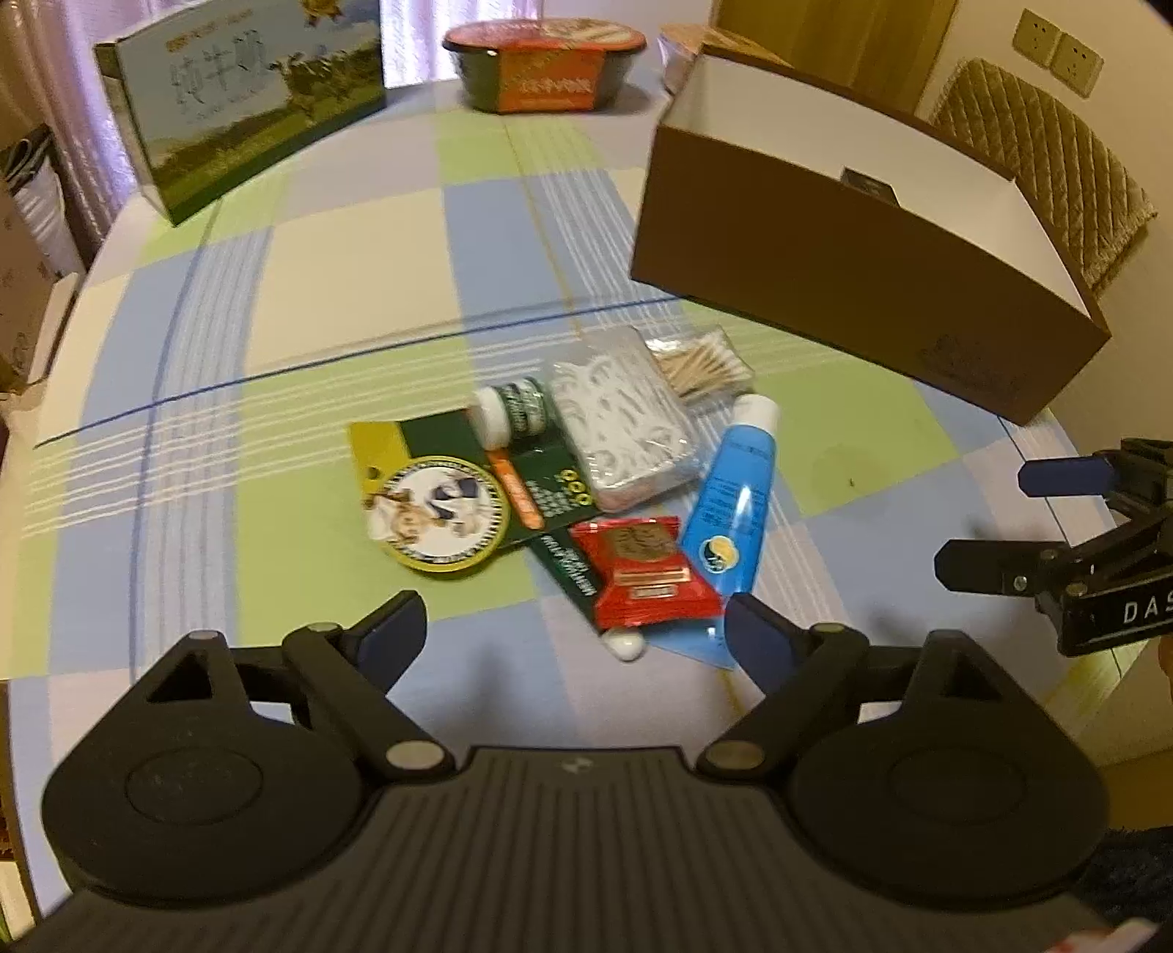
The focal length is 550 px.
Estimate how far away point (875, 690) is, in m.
0.083
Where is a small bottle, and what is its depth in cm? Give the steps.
Pixel: (511, 411)
Edges: (500, 385), (519, 438)
Span in pixels = √((519 - 500)² + (438 - 385)²) = 56 px
Physical span ≈ 2.8 cm
Distance from the camera = focal length × physical span / span in pixels = 550 × 2.8 / 56 = 27.5 cm
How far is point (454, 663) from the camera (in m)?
0.226
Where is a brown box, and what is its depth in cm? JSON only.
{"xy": [816, 213], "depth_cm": 26.9}
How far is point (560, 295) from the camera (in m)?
0.348
